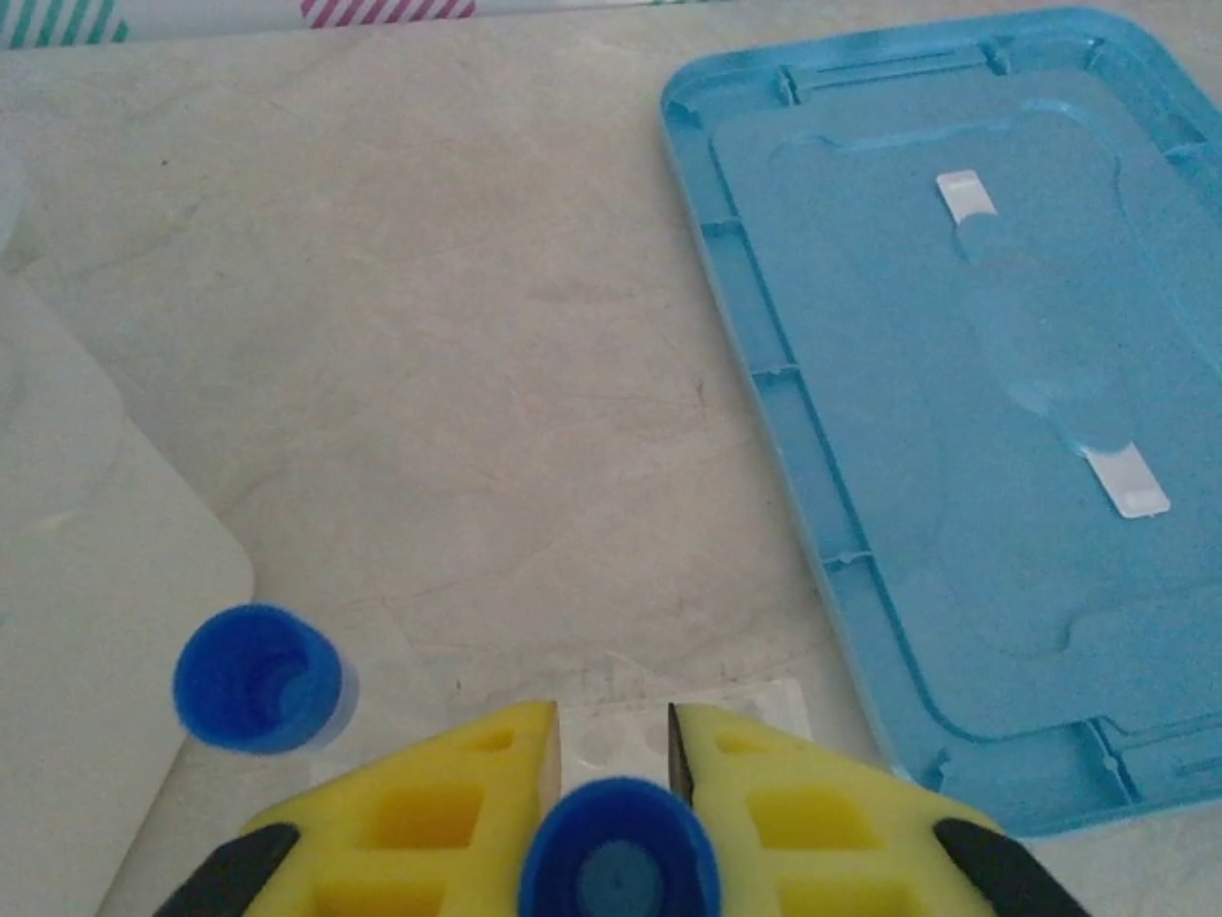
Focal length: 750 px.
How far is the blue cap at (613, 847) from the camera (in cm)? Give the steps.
Real size ≈ 1.4 cm
Edge pixels: (531, 847), (711, 847)
Size in pixels = 711 − 531 = 180 px
Distance from the camera = focal length × real size ÷ size in pixels = 750 × 1.4 ÷ 180 = 5.8 cm
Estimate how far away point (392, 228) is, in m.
0.321
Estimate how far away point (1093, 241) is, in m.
0.313
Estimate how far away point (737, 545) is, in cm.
25.9
